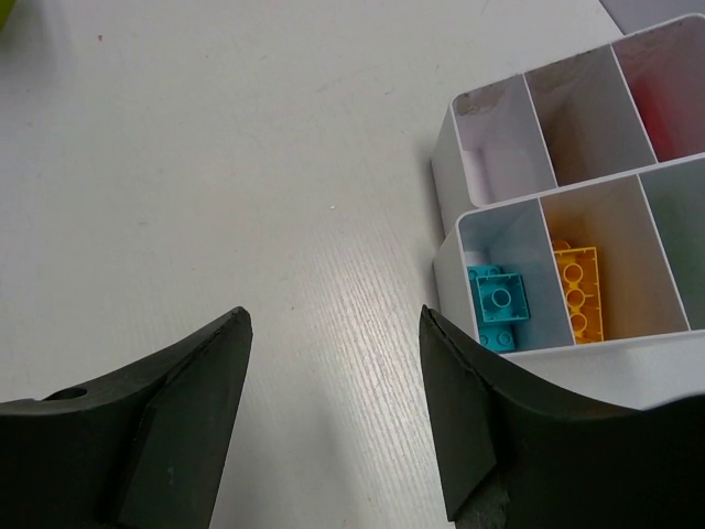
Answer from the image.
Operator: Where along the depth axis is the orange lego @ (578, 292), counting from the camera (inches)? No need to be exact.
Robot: 11 inches
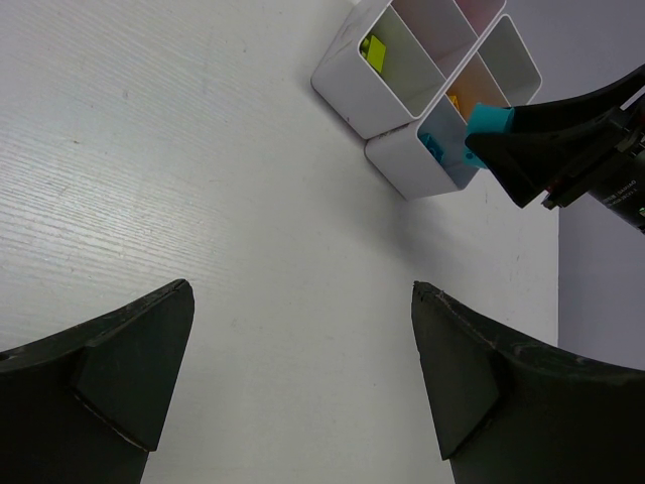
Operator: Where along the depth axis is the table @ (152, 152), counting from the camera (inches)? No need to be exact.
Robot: 12 inches
